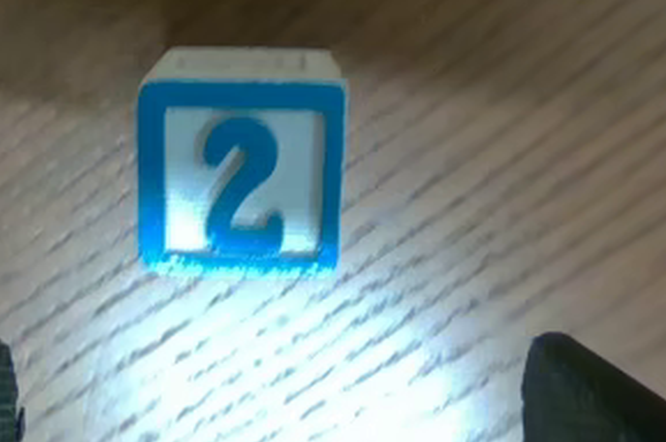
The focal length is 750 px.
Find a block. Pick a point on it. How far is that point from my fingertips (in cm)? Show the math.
Where the fingertips would meet: at (259, 395), depth: about 9.5 cm
Block: at (245, 109), depth: about 10.4 cm
Forward = object depth - fingertip depth = 10.4 - 9.5 = 0.9 cm
Right of the fingertips: about -0.2 cm
Down from the fingertips: about -3.6 cm
Straight-line distance = sqrt(forward^2 + right^2 + down^2) = sqrt(0.9^2 + (-0.2)^2 + (-3.6)^2) = 3.7 cm
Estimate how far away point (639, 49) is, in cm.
13.3
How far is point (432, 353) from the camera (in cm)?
14.6
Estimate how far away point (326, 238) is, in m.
0.11
